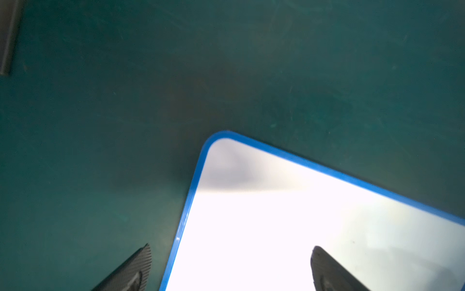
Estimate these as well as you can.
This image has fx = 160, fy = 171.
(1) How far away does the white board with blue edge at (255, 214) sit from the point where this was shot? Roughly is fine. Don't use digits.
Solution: One hundred forty-seven millimetres
